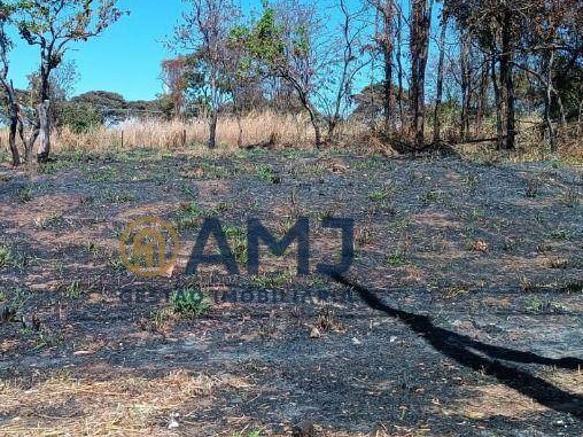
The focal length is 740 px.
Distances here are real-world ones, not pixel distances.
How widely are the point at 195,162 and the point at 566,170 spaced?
640 cm

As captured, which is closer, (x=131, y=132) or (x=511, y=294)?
(x=511, y=294)

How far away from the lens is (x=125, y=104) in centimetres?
5346

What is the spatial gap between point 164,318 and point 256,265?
1655 millimetres

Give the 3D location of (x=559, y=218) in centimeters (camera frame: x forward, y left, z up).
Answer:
(818, -280, 0)

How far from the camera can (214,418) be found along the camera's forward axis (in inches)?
132

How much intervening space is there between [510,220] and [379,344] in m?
3.95

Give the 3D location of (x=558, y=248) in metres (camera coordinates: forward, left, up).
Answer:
(7.01, -2.39, -0.27)

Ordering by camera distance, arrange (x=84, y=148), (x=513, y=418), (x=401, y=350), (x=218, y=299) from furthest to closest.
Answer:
1. (x=84, y=148)
2. (x=218, y=299)
3. (x=401, y=350)
4. (x=513, y=418)

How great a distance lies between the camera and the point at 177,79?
34320 millimetres

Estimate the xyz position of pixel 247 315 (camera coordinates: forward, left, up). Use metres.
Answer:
(5.01, 0.31, -0.67)

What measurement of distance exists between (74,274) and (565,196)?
246 inches

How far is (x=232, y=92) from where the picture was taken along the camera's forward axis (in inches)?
957

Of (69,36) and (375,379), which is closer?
(375,379)

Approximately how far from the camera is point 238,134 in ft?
73.3

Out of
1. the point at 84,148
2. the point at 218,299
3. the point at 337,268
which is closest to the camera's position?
the point at 218,299

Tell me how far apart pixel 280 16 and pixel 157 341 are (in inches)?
689

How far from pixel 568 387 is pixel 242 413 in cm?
165

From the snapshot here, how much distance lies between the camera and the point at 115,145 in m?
22.0

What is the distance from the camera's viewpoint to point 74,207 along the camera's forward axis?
27.4 feet

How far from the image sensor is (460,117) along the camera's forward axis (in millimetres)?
23955

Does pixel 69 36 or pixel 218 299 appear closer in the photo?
pixel 218 299

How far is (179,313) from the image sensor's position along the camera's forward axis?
16.2 ft
